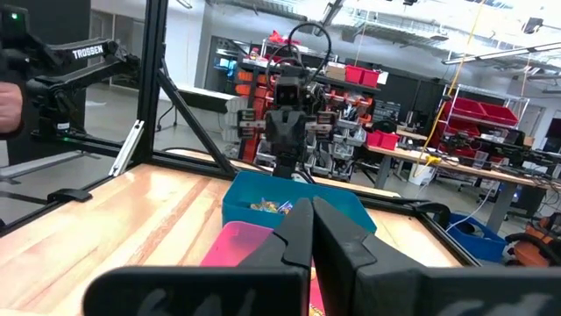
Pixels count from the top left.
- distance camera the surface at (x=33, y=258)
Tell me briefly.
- Somewhere near 0.34 m.
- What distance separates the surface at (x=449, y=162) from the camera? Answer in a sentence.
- The camera is 2.35 m from the surface at (x=449, y=162).
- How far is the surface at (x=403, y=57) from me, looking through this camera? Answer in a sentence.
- That's 4.38 m.
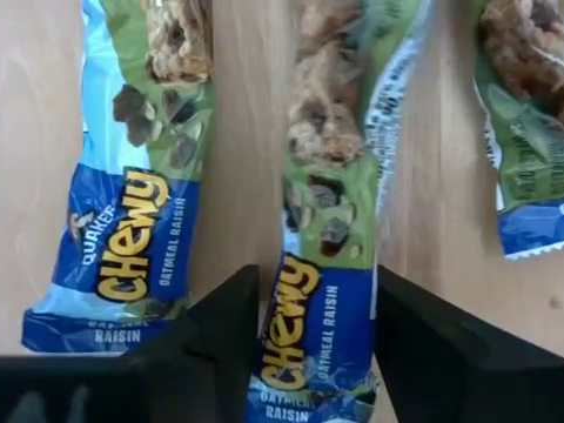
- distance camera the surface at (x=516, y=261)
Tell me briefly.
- Somewhere near 0.09 m.
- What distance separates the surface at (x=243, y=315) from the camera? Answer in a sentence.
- The camera is 0.08 m from the surface at (x=243, y=315).
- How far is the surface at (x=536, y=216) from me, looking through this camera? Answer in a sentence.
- That's 0.09 m.
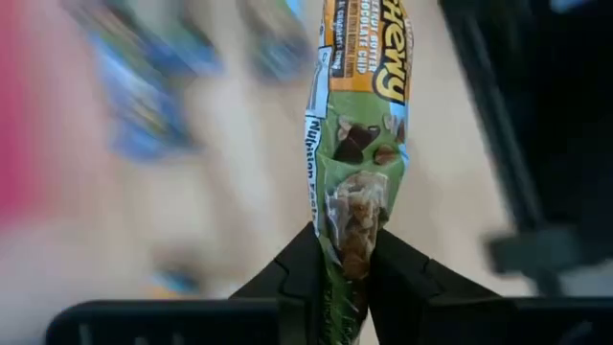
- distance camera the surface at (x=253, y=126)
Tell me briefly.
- Somewhere near 0.21 m.
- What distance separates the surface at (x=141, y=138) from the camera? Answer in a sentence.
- The camera is 0.21 m from the surface at (x=141, y=138).
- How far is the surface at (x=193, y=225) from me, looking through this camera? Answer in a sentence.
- That's 0.21 m.
